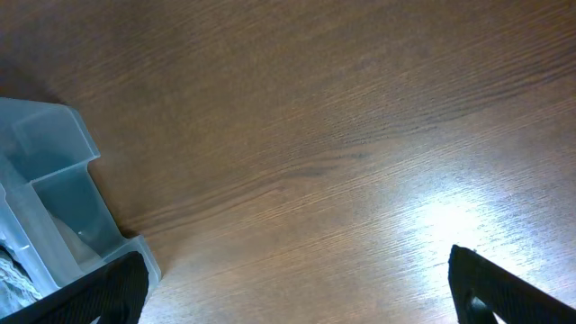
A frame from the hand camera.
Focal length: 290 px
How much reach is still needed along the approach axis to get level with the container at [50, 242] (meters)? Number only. 0.108
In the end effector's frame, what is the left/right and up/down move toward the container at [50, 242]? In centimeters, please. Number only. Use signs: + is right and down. -18.6, 8.2
